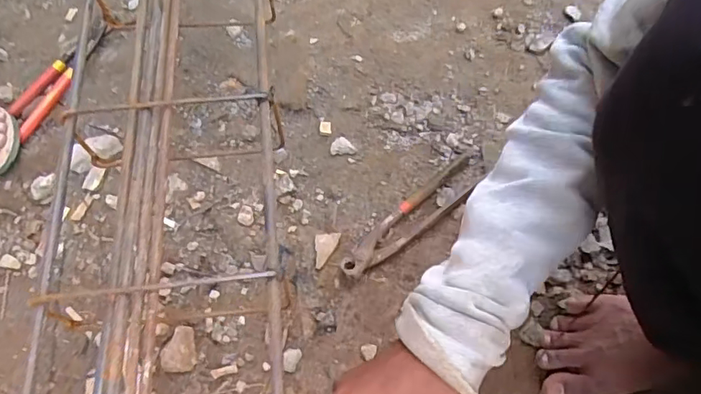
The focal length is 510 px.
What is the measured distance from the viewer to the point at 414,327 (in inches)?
13.00

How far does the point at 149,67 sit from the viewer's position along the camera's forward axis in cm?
49.2

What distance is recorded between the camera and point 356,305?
0.576m

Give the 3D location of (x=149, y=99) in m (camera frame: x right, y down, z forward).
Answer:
(-0.186, -0.090, 0.475)

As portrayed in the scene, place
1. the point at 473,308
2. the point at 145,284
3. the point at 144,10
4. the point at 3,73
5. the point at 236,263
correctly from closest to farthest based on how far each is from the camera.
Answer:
the point at 473,308, the point at 145,284, the point at 144,10, the point at 236,263, the point at 3,73

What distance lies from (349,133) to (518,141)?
1.093 ft

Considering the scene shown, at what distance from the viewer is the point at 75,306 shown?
23.46 inches

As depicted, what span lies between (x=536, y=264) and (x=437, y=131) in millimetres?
344

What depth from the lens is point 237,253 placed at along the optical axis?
24.00 inches

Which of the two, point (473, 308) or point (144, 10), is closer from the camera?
point (473, 308)

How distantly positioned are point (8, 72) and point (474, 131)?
0.666m

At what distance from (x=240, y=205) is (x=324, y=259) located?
13.2cm

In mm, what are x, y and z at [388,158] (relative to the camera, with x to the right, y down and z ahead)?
(48, -48, 650)

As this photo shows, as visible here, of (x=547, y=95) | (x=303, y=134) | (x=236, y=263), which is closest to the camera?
(x=547, y=95)

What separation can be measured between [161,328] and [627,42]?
517mm

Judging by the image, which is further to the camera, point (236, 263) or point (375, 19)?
point (375, 19)

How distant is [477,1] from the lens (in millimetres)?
741

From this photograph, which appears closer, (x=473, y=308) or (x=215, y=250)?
(x=473, y=308)

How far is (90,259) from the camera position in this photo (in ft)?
2.034

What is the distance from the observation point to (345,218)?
24.32 inches

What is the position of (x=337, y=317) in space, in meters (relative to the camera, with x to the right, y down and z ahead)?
(-0.014, 0.133, 0.570)

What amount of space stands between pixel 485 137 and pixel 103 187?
0.486 metres

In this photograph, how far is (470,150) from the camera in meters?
0.640
